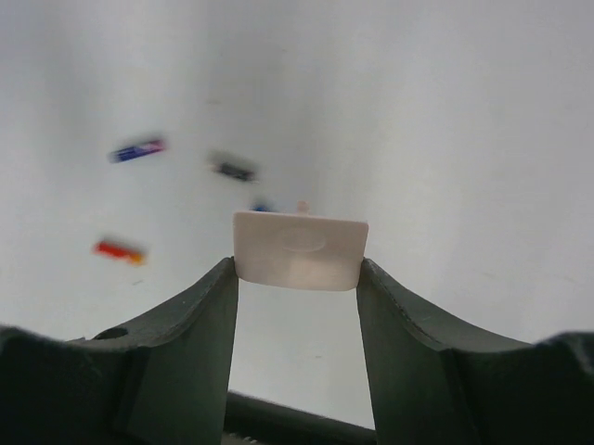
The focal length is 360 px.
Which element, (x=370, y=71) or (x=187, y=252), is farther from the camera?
(x=187, y=252)

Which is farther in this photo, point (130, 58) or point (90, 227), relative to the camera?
point (90, 227)

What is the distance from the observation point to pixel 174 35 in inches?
11.33

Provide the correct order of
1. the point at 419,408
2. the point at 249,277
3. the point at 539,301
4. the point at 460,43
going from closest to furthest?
the point at 419,408 < the point at 249,277 < the point at 460,43 < the point at 539,301

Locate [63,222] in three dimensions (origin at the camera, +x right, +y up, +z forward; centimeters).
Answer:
(-21.2, 0.2, 32.1)

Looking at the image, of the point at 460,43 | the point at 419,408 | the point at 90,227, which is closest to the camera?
the point at 419,408

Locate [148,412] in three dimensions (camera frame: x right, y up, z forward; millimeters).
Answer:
(-27, -34, 64)

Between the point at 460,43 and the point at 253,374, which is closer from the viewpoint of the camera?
the point at 460,43

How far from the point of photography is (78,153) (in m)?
0.31

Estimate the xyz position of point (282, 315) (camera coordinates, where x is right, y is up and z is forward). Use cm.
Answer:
(-1.6, -7.9, 31.6)

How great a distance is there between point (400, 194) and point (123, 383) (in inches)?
10.39

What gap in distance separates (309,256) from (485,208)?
0.678 ft

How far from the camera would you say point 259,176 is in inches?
11.76

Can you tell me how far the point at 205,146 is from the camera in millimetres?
299

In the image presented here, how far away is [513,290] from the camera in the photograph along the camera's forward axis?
294mm

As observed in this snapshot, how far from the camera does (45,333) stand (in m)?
0.34

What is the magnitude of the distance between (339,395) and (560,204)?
9.52 inches

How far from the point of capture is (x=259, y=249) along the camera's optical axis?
5.43 inches

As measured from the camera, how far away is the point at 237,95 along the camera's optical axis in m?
0.29

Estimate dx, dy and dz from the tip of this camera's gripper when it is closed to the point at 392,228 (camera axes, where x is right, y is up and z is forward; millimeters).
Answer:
(75, 14, 146)

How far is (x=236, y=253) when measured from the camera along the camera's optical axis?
139 mm

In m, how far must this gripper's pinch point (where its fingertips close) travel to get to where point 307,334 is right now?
0.18

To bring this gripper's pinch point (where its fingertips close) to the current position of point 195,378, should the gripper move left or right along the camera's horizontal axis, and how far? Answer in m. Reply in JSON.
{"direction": "left", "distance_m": 0.024}

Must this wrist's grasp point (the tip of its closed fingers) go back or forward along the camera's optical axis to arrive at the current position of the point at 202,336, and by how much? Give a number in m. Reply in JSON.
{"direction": "back", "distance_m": 0.056}

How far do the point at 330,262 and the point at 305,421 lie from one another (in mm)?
253

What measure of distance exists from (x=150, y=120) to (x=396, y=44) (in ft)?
0.68

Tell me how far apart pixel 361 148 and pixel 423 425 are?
0.782ft
